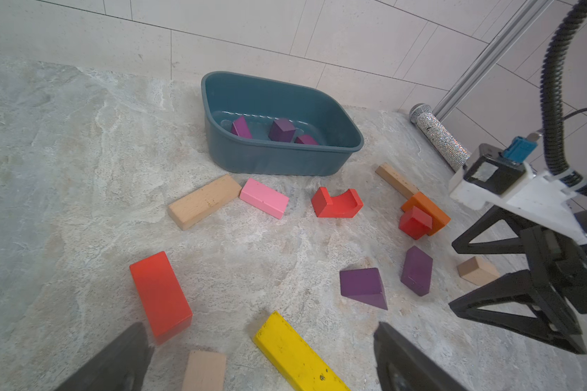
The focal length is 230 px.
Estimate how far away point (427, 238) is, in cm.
37.6
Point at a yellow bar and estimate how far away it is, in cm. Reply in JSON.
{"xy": [299, 357], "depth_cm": 20.5}
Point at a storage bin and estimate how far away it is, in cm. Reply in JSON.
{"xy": [263, 157], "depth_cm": 32.2}
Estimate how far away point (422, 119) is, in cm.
62.8
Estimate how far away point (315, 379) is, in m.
0.196
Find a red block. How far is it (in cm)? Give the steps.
Position in the image: (161, 296)
Endpoints: (144, 259), (177, 333)
Size in pixels = √((177 - 144)² + (333 - 259)²) = 81 px
Actual size ≈ 6.5 cm
Depth = focal length × actual size / size in pixels = 230 × 6.5 / 81 = 18.5 cm
